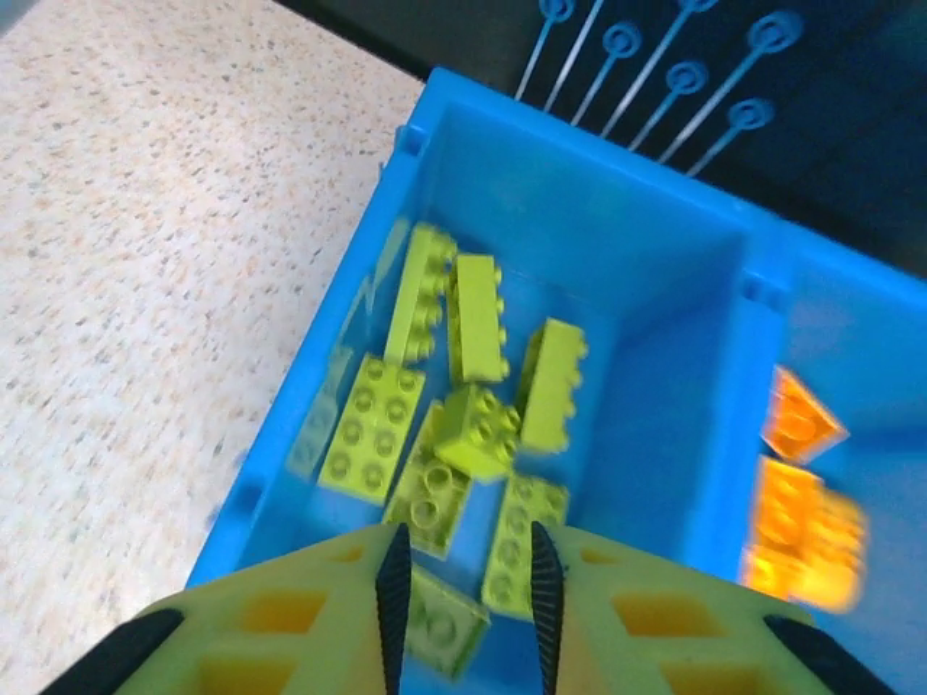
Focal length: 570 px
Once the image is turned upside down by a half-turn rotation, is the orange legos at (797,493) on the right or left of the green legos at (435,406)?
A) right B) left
B)
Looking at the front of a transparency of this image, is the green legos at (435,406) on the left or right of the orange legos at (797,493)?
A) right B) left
B)
